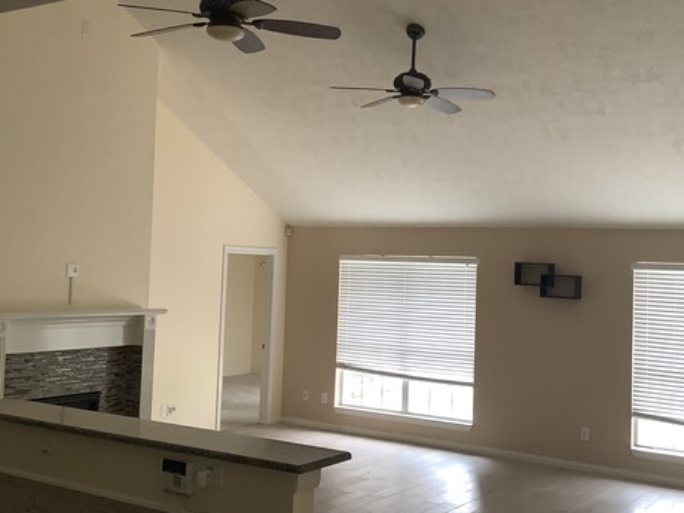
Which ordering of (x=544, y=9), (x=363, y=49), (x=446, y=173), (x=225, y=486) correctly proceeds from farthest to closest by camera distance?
(x=446, y=173)
(x=363, y=49)
(x=544, y=9)
(x=225, y=486)

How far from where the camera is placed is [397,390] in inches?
364

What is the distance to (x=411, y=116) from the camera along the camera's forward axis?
23.0ft

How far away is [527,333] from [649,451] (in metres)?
1.55

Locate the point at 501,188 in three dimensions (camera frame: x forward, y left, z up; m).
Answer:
(7.63, -1.50, 0.64)

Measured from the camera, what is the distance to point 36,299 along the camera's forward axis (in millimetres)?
6443

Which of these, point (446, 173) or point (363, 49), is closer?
point (363, 49)

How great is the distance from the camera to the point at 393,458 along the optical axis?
8.16 metres

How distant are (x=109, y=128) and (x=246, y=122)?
153cm

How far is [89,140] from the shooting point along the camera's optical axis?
685cm

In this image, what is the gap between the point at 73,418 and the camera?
317cm

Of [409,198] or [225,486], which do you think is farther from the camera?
[409,198]

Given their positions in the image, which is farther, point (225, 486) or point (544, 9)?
point (544, 9)

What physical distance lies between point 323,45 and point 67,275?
2.73 metres

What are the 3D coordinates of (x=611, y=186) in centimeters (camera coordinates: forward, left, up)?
(701, -233, 60)

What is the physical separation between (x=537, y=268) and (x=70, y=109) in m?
4.50

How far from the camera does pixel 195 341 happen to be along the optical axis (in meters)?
8.67

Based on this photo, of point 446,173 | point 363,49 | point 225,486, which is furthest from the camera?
point 446,173

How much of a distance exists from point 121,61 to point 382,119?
230 cm

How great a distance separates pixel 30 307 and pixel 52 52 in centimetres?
199

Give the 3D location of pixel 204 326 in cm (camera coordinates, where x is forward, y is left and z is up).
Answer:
(877, 144, -73)

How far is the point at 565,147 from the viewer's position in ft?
21.9

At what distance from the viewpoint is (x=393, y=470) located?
7664mm
